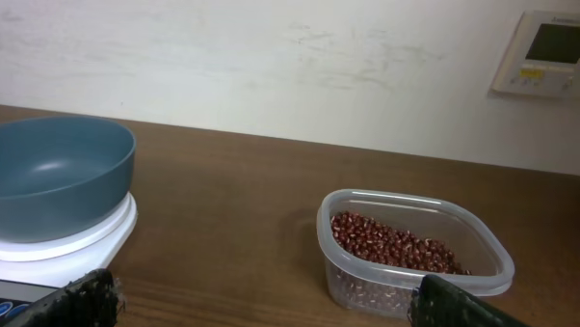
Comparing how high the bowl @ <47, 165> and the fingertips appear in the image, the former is higher.
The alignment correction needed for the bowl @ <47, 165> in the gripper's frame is 26 cm left and 7 cm down.
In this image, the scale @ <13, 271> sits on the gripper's left.
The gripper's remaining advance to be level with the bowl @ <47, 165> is 26 cm.
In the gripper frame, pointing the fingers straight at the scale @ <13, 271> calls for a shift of 22 cm left and 12 cm down.
